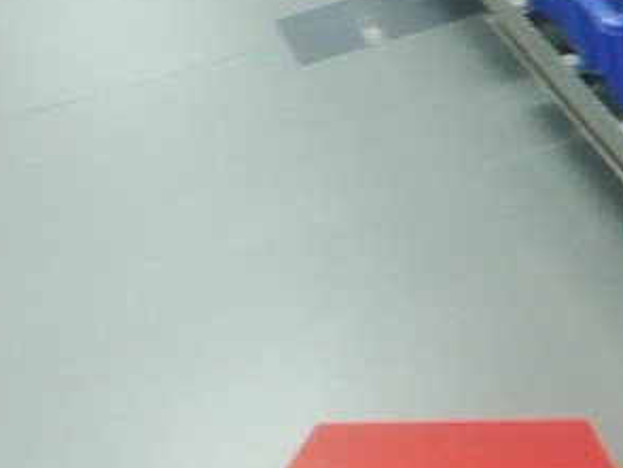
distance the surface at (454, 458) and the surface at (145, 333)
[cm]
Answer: Around 122.2 centimetres, point to point.
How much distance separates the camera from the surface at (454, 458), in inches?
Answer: 4.1 inches from the camera.
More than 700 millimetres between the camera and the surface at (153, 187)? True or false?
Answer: True
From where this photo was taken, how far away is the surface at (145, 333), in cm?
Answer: The surface at (145, 333) sits about 130.4 centimetres away.
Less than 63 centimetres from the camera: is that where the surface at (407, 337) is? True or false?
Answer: False
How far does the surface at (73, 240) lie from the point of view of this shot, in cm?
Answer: Depth: 145.7 centimetres.
